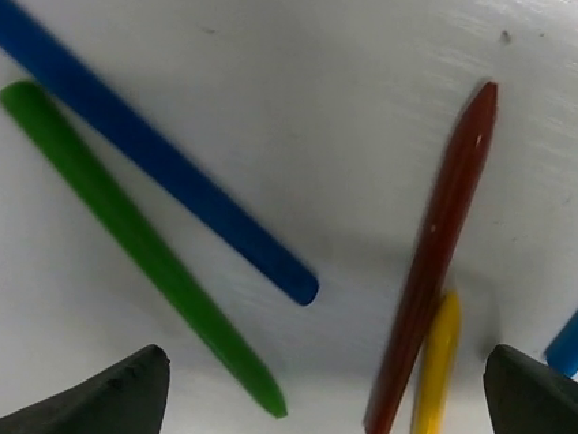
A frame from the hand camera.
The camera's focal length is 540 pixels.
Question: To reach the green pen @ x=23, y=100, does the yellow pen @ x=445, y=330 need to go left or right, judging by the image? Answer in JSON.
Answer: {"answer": "left"}

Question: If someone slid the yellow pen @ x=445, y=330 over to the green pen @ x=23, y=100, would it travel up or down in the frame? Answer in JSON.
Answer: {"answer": "up"}

